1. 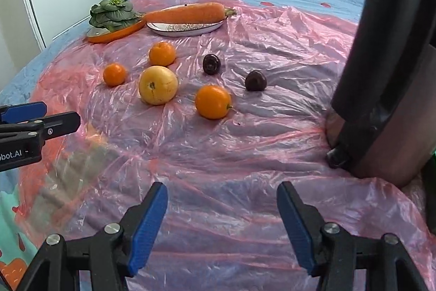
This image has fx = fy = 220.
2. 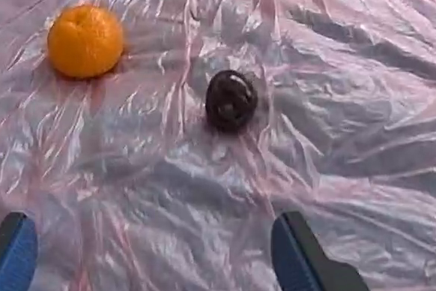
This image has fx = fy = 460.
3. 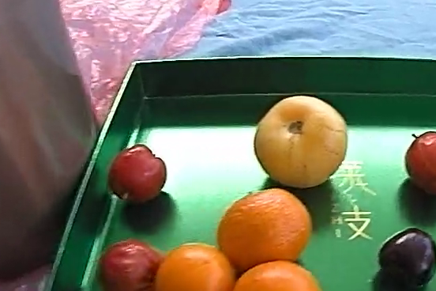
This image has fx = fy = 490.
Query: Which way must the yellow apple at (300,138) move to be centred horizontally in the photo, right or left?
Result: left
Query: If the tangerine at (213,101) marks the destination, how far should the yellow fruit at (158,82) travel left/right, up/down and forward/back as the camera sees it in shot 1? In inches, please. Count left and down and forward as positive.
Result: -2.7, 1.1, -0.6
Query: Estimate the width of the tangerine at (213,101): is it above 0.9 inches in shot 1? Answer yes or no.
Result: yes
